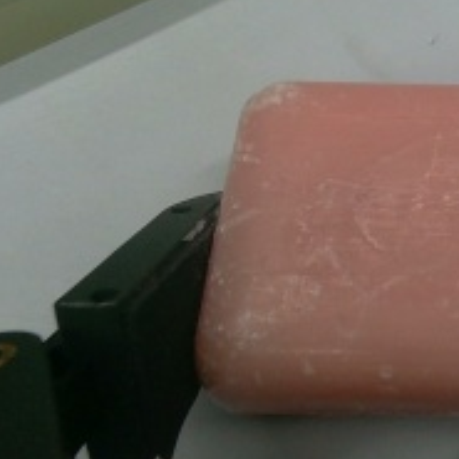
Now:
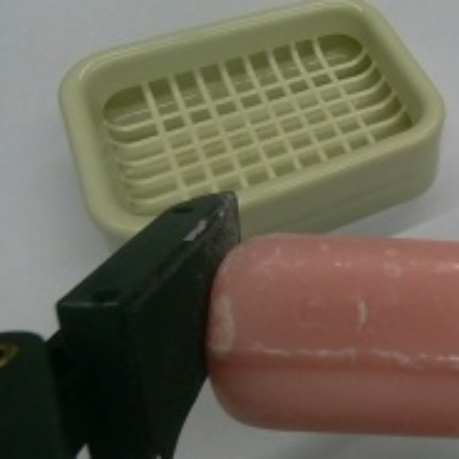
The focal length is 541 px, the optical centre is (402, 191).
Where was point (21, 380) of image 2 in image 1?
on the gripper
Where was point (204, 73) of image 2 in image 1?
out of view
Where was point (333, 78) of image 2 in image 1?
out of view
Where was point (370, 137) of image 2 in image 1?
out of view
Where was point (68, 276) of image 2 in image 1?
out of view
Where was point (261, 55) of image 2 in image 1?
out of view
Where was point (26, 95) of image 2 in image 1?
out of view
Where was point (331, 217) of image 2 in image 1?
out of view
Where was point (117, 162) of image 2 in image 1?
out of view
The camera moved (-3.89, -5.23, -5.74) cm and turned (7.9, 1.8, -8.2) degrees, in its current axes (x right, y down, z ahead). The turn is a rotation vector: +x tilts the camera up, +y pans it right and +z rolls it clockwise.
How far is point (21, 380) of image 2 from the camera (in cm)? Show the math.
Match in image 1: it moves with the camera, so can't triangulate
Depth ≈ 5.6 cm
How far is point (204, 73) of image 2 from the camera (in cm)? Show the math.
Match in image 1: out of view, so can't triangulate
Depth ≈ 21.2 cm
